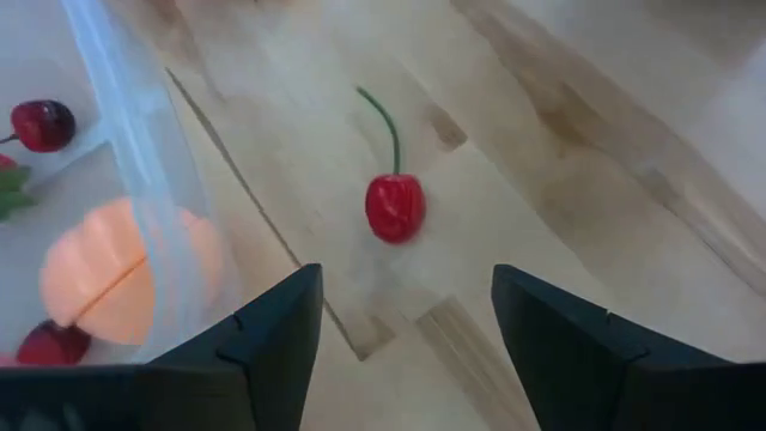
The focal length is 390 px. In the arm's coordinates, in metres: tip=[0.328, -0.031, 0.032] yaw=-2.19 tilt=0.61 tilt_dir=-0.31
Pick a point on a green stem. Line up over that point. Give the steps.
Green stem: at (396, 145)
Going straight down, the gripper lands at: (431, 287)
Offset right in the picture: about -0.013 m
Offset up in the picture: about 0.058 m
Picture right, in the arm's axes = (cos(yaw), sin(yaw)) = (cos(-2.19), sin(-2.19)) = (-0.580, -0.814)
Picture up, in the arm's axes = (-sin(yaw), cos(yaw)) = (0.814, -0.580)
Move = offset right * picture right + offset up * picture up = -0.013 * (-0.580, -0.814) + 0.058 * (0.814, -0.580) = (0.055, -0.023) m
New position = tip + move = (0.328, -0.031) + (0.055, -0.023) = (0.383, -0.054) m
Length of the move = sqrt(0.055^2 + (-0.023)^2) = 0.060 m
Lined up already (within 0.02 m)? 0.060 >= 0.02, so no
